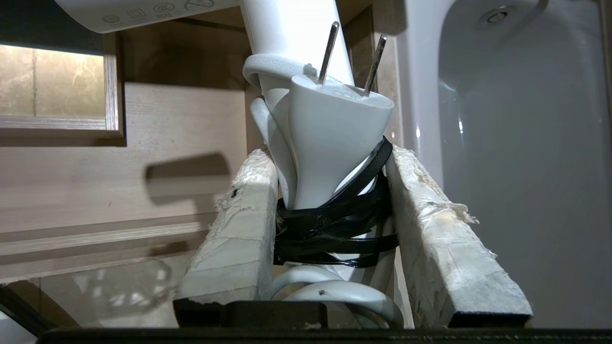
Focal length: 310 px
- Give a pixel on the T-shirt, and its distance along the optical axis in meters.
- I don't see any T-shirt in this image.
- Is a white tub visible? Write 1 for yes and 0 for no.
- 1
